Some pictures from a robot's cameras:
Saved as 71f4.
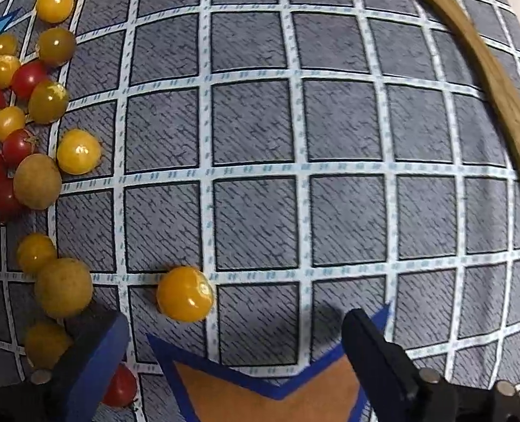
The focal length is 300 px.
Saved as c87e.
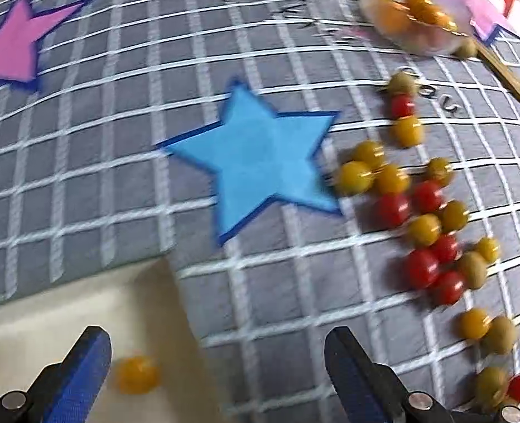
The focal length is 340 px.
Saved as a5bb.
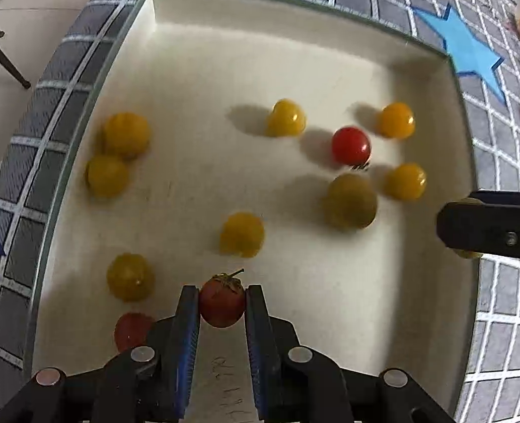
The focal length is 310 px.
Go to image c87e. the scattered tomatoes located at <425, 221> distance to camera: 203 millimetres
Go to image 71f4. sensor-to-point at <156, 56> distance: 140 millimetres
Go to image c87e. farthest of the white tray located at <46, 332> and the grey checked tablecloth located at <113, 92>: The grey checked tablecloth
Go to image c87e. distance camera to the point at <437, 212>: 217 millimetres
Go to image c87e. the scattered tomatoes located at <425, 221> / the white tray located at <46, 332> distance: 250 millimetres
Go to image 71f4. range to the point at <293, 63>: 139 millimetres
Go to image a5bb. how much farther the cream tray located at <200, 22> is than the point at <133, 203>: 31 millimetres
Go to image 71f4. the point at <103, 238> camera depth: 137 millimetres
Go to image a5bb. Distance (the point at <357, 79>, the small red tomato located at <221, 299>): 162 millimetres
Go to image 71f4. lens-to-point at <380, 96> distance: 138 millimetres
